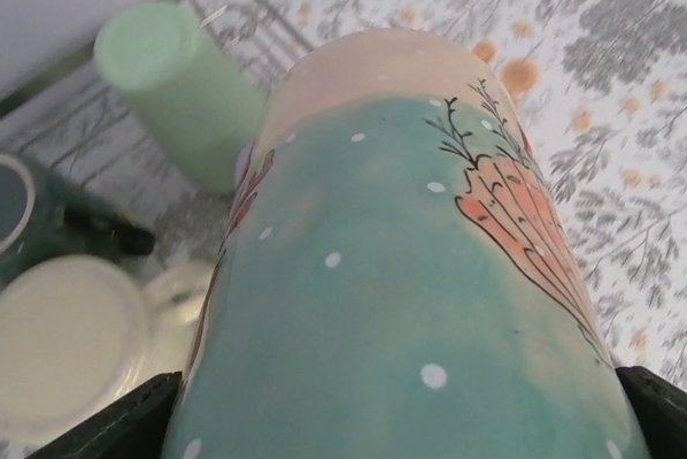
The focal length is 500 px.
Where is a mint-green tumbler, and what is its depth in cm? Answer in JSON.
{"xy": [182, 86], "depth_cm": 27.9}
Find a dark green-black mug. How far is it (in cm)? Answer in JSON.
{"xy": [6, 216], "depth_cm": 29.3}
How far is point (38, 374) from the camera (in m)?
0.266
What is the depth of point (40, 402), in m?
0.261
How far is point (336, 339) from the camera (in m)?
0.063
